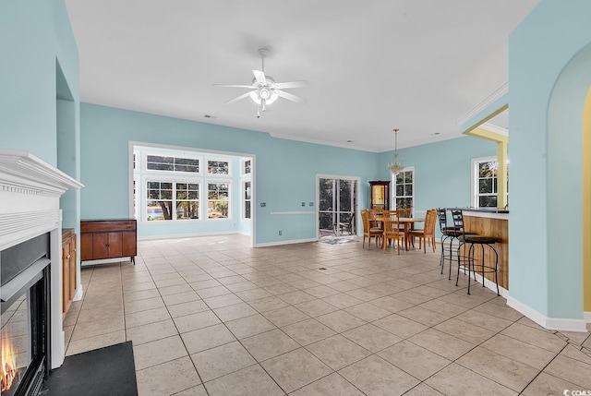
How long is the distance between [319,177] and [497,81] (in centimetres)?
502

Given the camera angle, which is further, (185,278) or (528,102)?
(185,278)

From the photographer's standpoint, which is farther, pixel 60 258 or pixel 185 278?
pixel 185 278

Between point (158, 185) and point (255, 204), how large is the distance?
372cm

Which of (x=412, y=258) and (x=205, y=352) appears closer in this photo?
(x=205, y=352)

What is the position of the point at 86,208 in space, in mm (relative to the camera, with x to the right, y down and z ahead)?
(-3799, 184, 5215)

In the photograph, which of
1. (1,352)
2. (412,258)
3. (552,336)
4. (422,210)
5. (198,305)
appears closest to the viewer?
(1,352)

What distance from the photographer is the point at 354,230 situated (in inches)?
377

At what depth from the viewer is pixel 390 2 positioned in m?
2.59

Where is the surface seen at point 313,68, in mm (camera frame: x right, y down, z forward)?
(243, -1741, 3867)

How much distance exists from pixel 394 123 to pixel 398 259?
3.08 meters

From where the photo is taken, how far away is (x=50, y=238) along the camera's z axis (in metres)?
1.99

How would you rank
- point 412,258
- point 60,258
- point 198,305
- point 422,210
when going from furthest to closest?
1. point 422,210
2. point 412,258
3. point 198,305
4. point 60,258

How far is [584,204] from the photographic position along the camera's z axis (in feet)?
8.74

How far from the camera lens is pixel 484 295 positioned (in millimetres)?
3529

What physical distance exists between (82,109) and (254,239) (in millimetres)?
4333

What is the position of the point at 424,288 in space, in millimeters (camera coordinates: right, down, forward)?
(1715, 1205, 3822)

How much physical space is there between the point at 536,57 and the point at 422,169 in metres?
6.07

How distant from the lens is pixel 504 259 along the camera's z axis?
11.4ft

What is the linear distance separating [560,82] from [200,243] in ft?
25.1

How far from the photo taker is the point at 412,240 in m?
7.16

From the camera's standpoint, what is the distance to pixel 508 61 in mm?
3471

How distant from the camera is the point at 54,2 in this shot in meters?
2.23
